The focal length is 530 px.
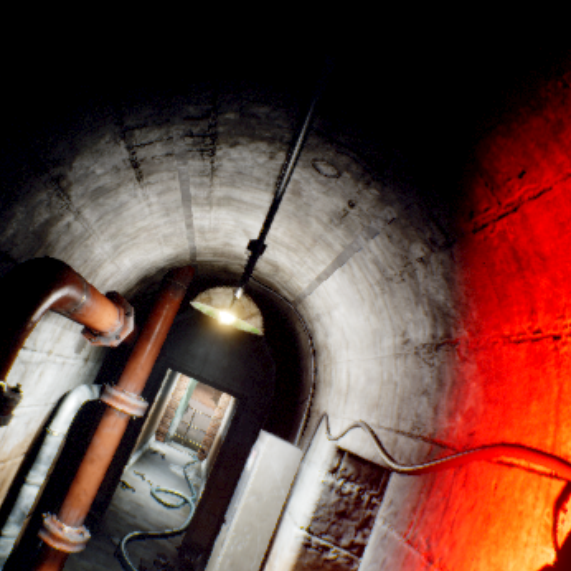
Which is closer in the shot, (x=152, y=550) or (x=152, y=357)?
(x=152, y=357)

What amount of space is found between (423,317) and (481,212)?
638 mm

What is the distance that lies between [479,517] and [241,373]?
5.94 meters

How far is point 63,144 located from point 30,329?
70cm

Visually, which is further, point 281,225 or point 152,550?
point 152,550

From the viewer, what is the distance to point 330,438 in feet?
10.3

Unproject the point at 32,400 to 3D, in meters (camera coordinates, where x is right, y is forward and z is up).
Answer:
(-1.48, 2.88, -0.67)

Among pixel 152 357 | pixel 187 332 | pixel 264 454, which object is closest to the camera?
pixel 264 454

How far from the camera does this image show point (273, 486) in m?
3.52

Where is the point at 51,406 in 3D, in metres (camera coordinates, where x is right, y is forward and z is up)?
(-1.58, 3.35, -0.82)

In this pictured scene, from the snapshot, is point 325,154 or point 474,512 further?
point 325,154

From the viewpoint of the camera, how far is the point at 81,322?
2725 millimetres

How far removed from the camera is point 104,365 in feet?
14.7

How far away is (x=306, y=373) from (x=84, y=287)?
2.49m

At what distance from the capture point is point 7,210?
5.49 ft

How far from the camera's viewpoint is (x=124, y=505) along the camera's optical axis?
765 centimetres

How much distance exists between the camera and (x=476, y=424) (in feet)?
5.47

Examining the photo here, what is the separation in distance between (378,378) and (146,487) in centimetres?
802

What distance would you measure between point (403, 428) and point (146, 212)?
1.59 metres

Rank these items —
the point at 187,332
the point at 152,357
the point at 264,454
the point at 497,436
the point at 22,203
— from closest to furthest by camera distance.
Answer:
the point at 497,436, the point at 22,203, the point at 264,454, the point at 152,357, the point at 187,332

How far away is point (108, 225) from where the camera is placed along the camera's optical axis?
2.54m

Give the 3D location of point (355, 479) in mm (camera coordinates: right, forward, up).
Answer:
(378, 3227, -1132)

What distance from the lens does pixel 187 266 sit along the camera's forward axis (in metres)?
4.17
